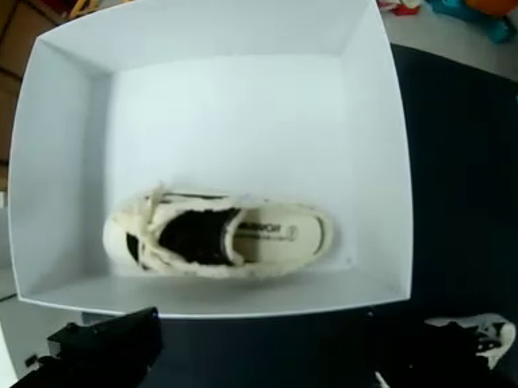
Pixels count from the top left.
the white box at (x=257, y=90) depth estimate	0.339 meters.
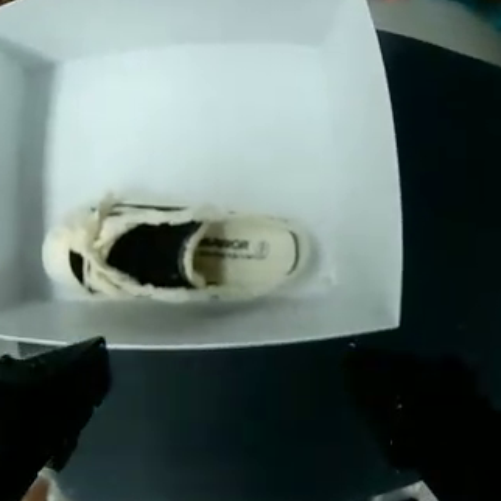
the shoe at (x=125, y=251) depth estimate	0.283 meters.
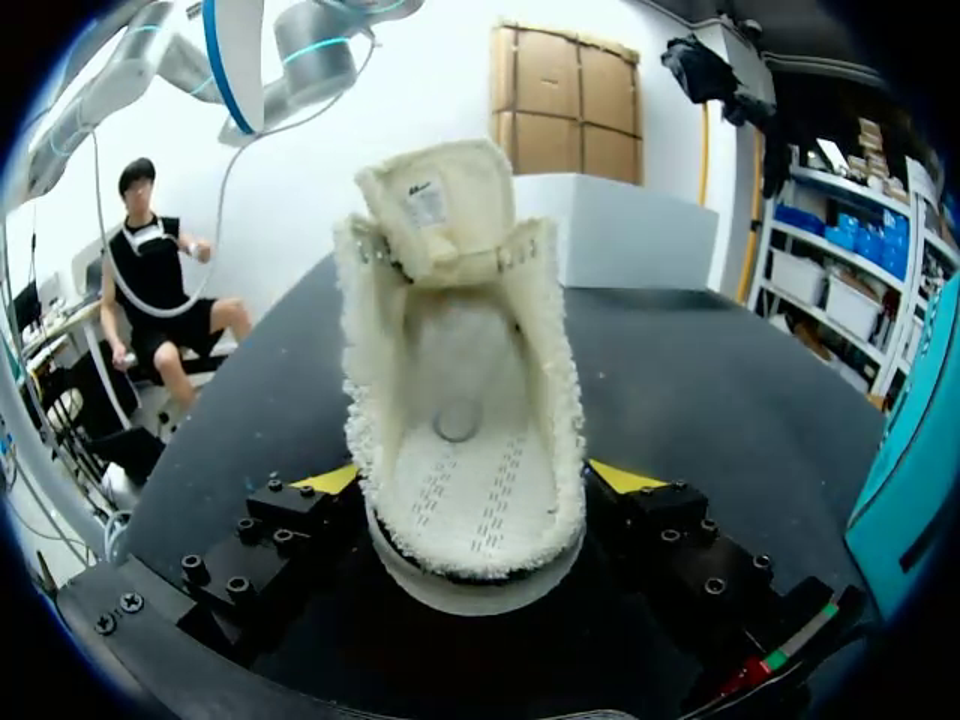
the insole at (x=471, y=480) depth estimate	0.114 meters.
